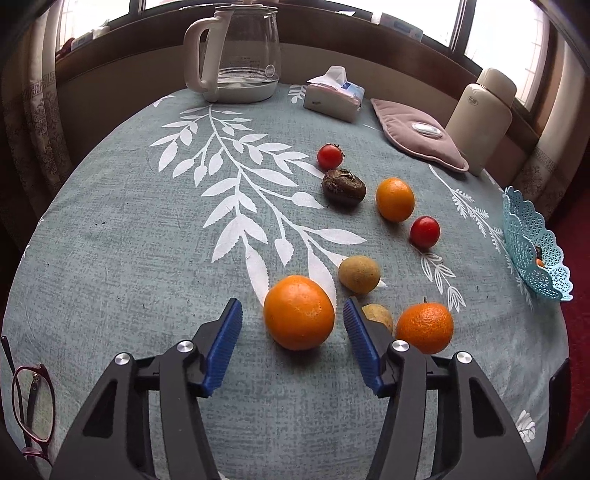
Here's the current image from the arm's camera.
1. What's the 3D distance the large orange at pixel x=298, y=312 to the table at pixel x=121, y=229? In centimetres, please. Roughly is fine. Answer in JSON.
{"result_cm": 15}
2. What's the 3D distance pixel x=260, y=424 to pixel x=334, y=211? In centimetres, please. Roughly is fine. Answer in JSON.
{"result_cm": 17}
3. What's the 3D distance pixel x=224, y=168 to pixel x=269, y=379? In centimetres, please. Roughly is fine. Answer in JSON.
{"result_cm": 19}
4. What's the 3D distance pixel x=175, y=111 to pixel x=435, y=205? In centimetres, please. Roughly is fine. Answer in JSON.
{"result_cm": 39}
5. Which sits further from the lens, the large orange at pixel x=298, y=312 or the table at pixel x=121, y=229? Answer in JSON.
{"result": "table"}
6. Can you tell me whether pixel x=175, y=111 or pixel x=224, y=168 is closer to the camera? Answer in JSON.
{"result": "pixel x=224, y=168"}
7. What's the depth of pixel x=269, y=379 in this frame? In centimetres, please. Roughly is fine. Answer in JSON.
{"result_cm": 11}
